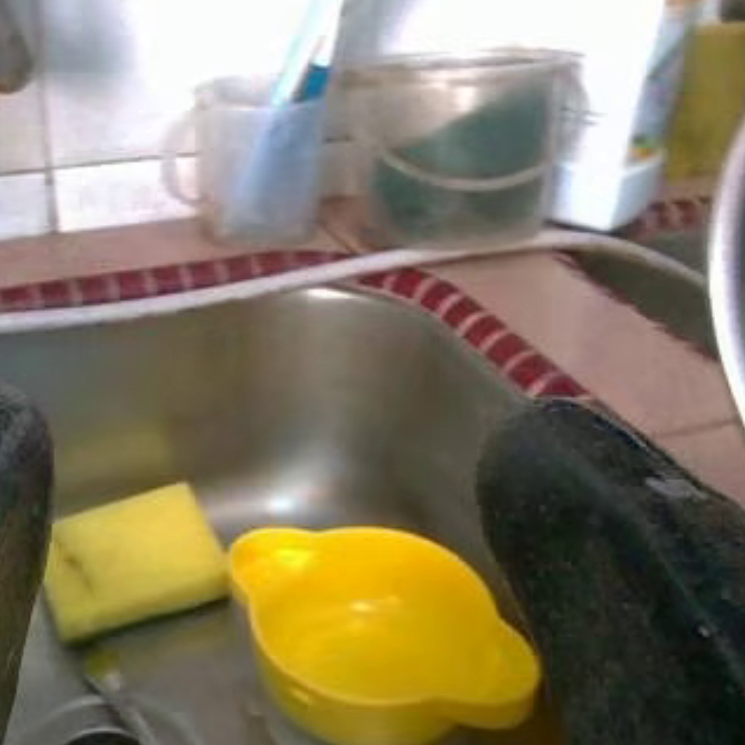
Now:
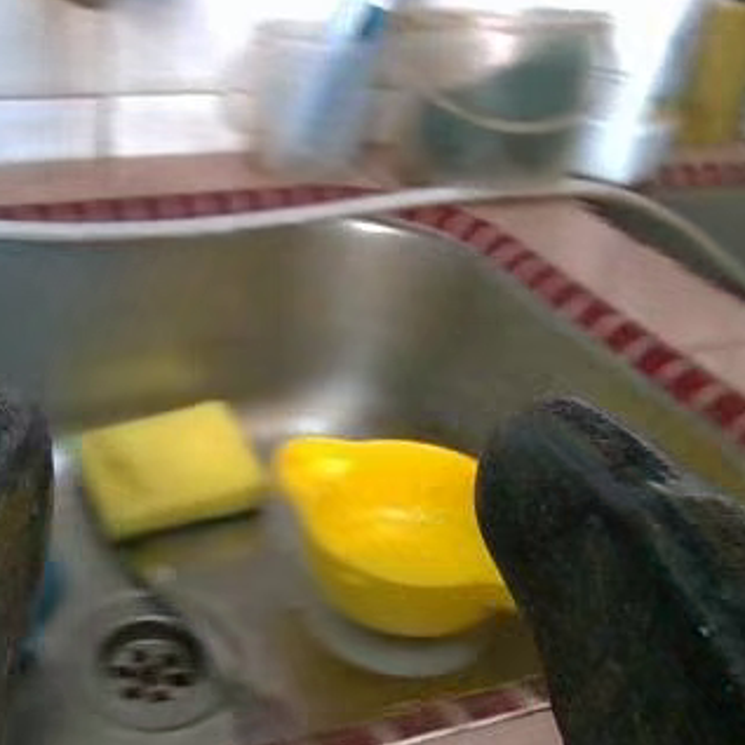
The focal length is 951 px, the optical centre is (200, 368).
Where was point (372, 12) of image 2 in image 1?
[312, 72]
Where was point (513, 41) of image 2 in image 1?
[466, 93]
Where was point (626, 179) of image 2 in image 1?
[611, 225]
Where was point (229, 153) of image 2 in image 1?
[181, 221]
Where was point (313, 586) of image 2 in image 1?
[270, 694]
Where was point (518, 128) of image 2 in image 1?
[479, 185]
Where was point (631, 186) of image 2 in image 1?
[616, 232]
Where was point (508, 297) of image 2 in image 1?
[475, 368]
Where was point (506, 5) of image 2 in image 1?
[467, 46]
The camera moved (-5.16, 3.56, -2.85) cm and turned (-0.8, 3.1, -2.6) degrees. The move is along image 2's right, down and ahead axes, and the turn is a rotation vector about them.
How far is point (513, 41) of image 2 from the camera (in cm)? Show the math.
In image 1: (466, 93)
Lens distortion: small
Corrected for the turn = (466, 93) rotated by (0.8, -3.1, 2.6) degrees = (425, 94)
Shift in x = 425 - 513 = -88 px
Pixels from centre = 425 - 200 = 225 px
Depth = (focal length * move right - pixels from centre * move ahead) / shift = (951 * (-5.16) - 225 * (-2.85)) / (-88) = (-4907.16 - (-641.25)) / (-88) = -4265.91 / (-88) = 48.5 cm
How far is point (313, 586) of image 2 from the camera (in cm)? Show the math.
In image 1: (270, 694)
Lens distortion: small
Corrected for the turn = (270, 694) rotated by (0.8, -3.1, 2.6) degrees = (204, 680)
Shift in x = 204 - 313 = -109 px
Pixels from centre = 204 - 200 = 4 px
Depth = (focal length * move right - pixels from centre * move ahead) / shift = (951 * (-5.16) - 4 * (-2.85)) / (-109) = (-4907.16 - (-11.4)) / (-109) = -4895.76 / (-109) = 44.9 cm
